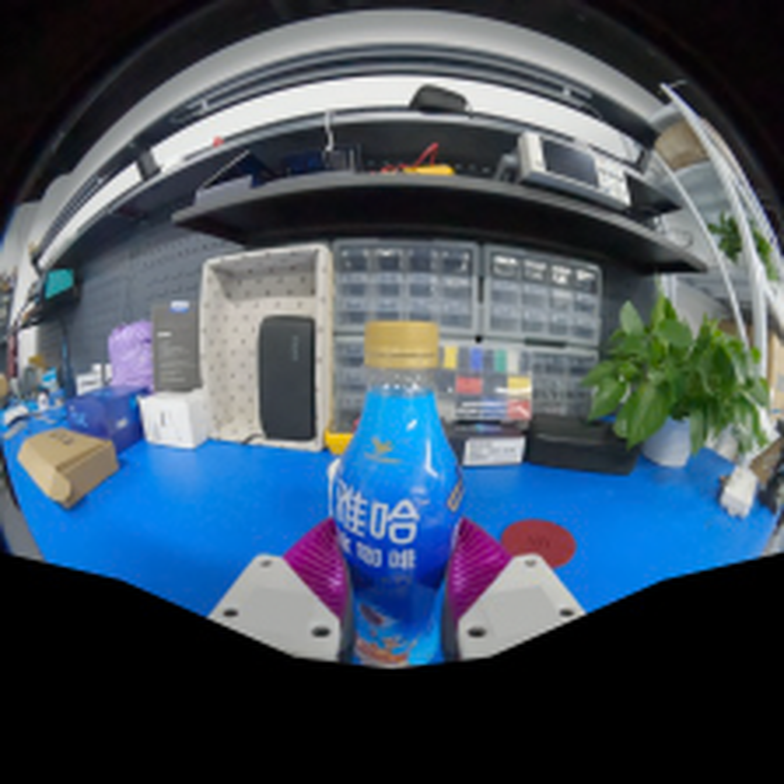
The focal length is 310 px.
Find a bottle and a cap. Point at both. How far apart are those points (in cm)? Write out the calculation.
Bottle: at (397, 484), depth ≈ 9.8 cm
Cap: at (386, 344), depth ≈ 11.0 cm
Gap across the image ≈ 4.8 cm
Depth gap = 11.0 - 9.8 = 1.2 cm
Distance = sqrt(gap across the image^2 + depth gap^2) = sqrt(4.8^2 + 1.2^2) = 4.9 cm
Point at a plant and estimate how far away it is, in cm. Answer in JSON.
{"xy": [642, 397], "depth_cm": 34.6}
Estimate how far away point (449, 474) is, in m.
0.11
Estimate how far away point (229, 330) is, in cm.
56.0
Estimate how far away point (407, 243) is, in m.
0.53
